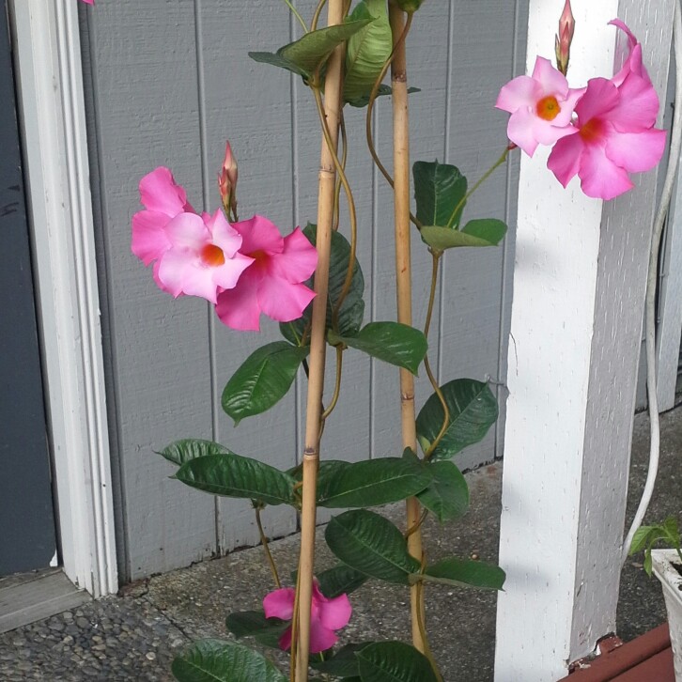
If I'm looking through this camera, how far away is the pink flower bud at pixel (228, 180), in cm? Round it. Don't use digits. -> one hundred thirteen centimetres
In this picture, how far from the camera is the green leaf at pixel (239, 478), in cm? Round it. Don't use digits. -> one hundred twenty-four centimetres
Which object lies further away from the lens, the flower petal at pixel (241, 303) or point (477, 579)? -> point (477, 579)
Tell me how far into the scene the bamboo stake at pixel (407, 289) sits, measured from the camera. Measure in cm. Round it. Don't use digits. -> one hundred twenty-seven centimetres
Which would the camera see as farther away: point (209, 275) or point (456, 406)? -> point (456, 406)
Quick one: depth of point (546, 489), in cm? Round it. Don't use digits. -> one hundred forty-six centimetres
